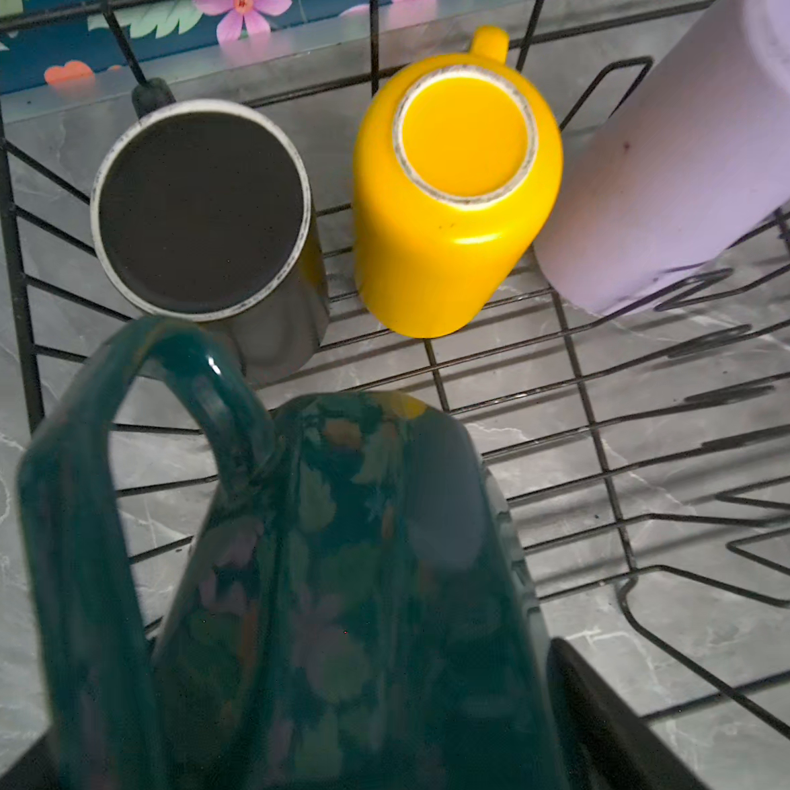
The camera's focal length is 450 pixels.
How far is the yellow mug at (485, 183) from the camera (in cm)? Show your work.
True span ≈ 7.5 cm
Edges: (353, 183), (560, 183)
Apparent span = 560 − 353 = 207 px
Depth = focal length × true span / apparent span = 450 × 7.5 / 207 = 16.3 cm
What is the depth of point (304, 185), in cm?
15.8
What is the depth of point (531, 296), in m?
0.256
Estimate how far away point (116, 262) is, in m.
0.158
